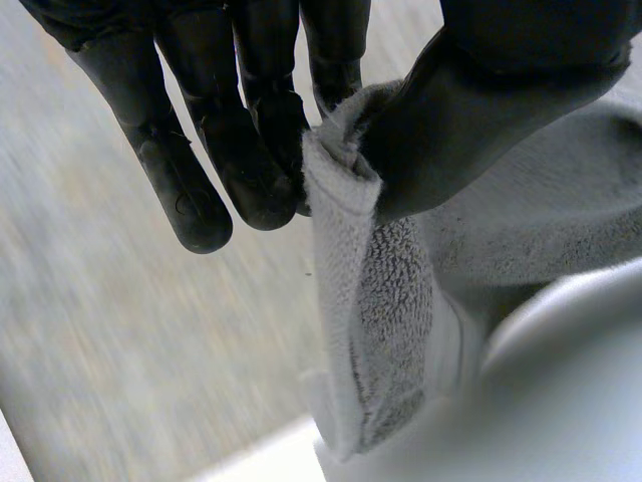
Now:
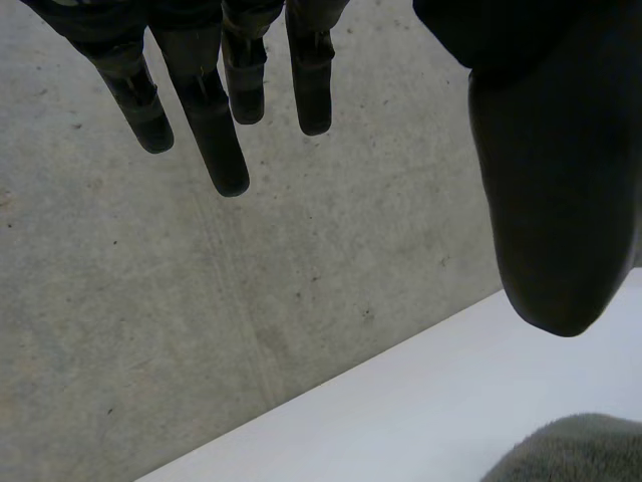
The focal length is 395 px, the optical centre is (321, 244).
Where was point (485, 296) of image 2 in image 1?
out of view
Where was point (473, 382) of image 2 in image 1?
out of view
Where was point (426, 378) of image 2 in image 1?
out of view
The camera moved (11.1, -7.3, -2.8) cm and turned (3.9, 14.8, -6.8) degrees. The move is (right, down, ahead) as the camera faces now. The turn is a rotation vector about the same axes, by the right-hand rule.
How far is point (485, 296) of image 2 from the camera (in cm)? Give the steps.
Same point in image 1: out of view, so can't triangulate
Estimated depth: about 82.9 cm
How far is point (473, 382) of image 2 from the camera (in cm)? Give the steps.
Same point in image 1: out of view, so can't triangulate
Estimated depth: about 51.4 cm
